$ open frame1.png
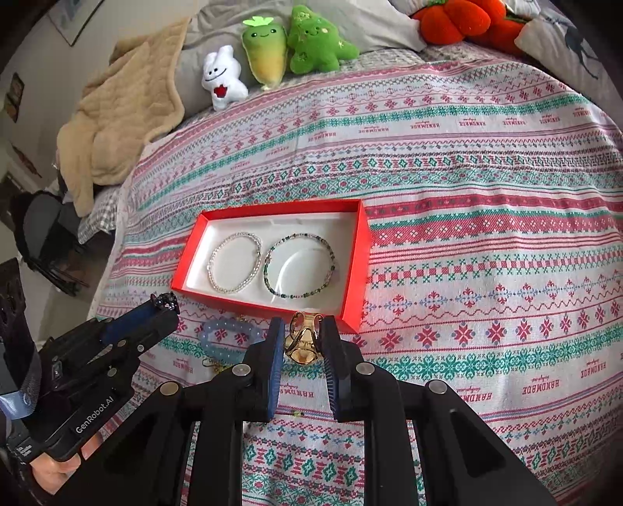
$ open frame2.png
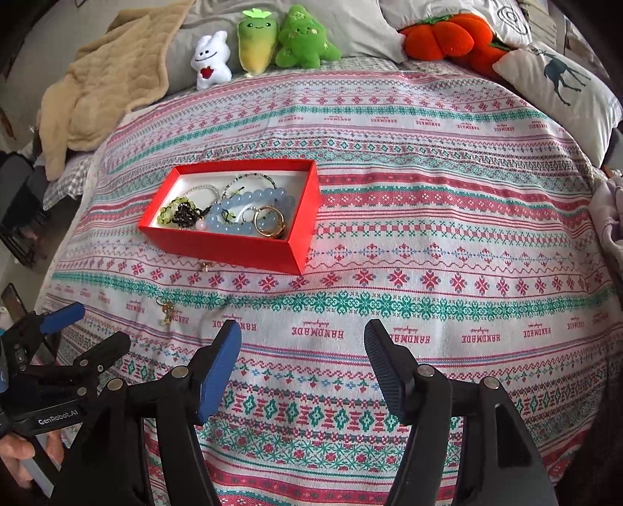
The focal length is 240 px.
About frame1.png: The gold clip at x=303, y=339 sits 0.113 m from the camera.
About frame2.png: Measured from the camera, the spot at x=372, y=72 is 0.340 m away.
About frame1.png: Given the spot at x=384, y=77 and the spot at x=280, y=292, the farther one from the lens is the spot at x=384, y=77.
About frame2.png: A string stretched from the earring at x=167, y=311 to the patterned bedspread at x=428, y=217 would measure 0.285 m.
